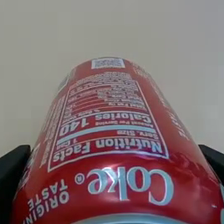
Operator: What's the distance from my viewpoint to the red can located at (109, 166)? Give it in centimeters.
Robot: 6.9 centimeters
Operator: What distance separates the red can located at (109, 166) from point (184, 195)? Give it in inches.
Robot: 0.8 inches
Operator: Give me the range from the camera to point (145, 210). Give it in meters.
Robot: 0.065 meters
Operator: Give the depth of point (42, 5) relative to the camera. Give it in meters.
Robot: 0.229 meters
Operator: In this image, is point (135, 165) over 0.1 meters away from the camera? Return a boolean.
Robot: false
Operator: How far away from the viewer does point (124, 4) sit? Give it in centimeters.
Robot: 26.1 centimeters
